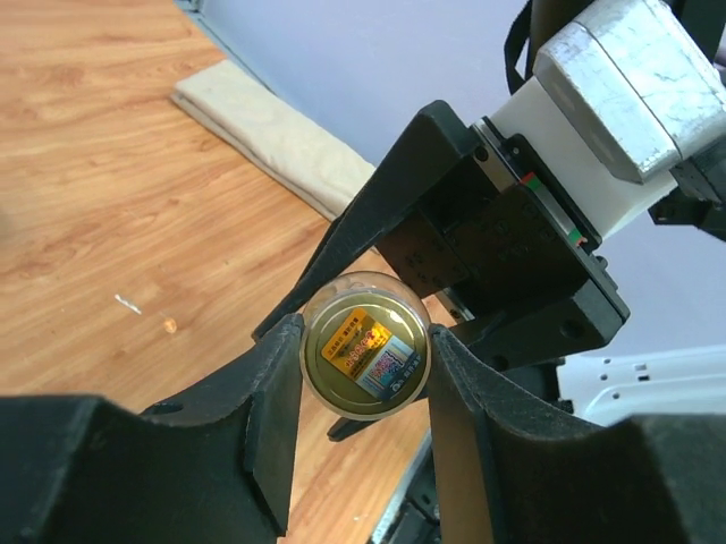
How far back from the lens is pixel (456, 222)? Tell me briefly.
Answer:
Around 180mm.
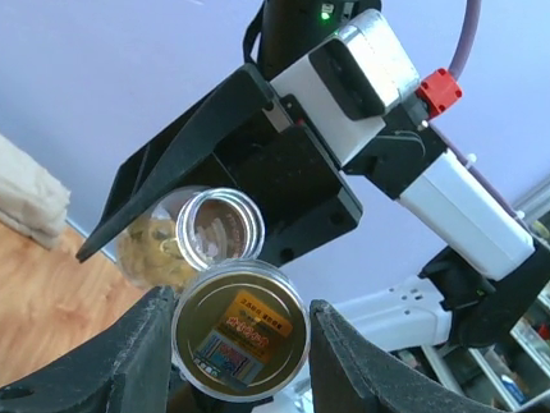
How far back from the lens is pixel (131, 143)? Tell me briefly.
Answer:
Around 741mm.
